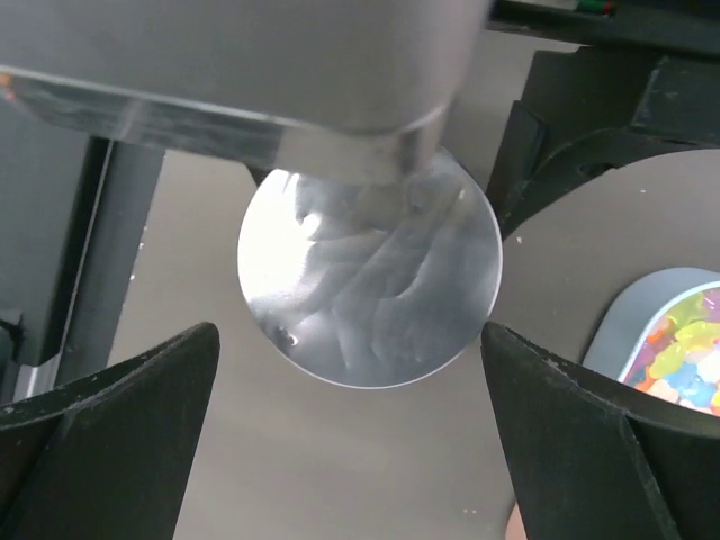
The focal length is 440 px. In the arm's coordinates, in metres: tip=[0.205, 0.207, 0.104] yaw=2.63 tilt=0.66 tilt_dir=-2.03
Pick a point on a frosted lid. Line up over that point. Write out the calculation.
Frosted lid: at (371, 293)
Where the gripper would land: (349, 333)
Error right in the picture ~ 0.007 m
Error up in the picture ~ 0.016 m
Picture right, in the arm's axes = (cos(yaw), sin(yaw)) = (cos(2.63), sin(2.63)) = (-0.872, 0.490)
Picture up, in the arm's axes = (-sin(yaw), cos(yaw)) = (-0.490, -0.872)
Move = error right * picture right + error up * picture up = 0.007 * (-0.872, 0.490) + 0.016 * (-0.490, -0.872) = (-0.014, -0.011) m
Goal = tip + move = (0.205, 0.207) + (-0.014, -0.011) = (0.191, 0.196) m
Distance to move = sqrt((-0.014)**2 + (-0.011)**2) = 0.018 m
Lined up to begin with (within 0.02 m)? 0.018 < 0.02, so yes
